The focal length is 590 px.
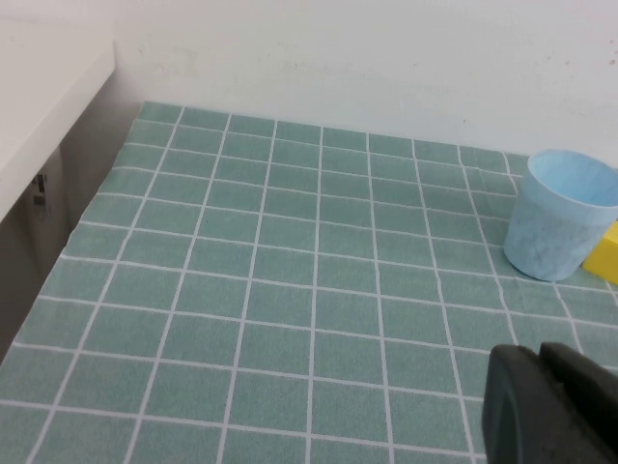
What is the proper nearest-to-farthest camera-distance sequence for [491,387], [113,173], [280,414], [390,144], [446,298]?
[491,387], [280,414], [446,298], [113,173], [390,144]

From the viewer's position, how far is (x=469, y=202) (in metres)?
0.58

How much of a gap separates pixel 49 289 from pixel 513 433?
15.11 inches

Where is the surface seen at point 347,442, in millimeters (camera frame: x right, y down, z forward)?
(21, 122, 352)

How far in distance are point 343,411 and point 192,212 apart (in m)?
0.22

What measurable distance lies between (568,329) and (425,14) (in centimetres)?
32.8

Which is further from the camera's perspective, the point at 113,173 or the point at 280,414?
the point at 113,173

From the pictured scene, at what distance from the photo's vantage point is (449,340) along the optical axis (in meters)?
0.43

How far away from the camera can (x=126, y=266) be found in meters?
0.44

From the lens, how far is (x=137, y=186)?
20.51 inches

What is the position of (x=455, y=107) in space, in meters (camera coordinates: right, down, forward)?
(0.157, -0.142, 0.642)

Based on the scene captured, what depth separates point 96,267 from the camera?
43.5 centimetres

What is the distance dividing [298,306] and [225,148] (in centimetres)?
22.6

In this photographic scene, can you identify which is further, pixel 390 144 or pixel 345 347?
pixel 390 144

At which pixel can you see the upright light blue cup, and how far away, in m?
[558,228], 0.470 m

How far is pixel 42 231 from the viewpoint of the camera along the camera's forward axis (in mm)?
649

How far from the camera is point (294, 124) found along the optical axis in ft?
2.13

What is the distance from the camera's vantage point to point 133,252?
0.45 metres
